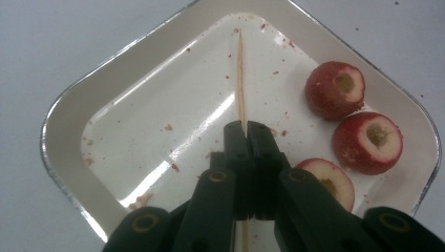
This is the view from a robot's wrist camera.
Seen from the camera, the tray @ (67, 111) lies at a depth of 4.1 inches.
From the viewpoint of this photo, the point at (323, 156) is 4.8 inches away.
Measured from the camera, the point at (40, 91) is 4.7 inches away.
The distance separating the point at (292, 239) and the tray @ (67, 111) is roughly 4.2 inches.
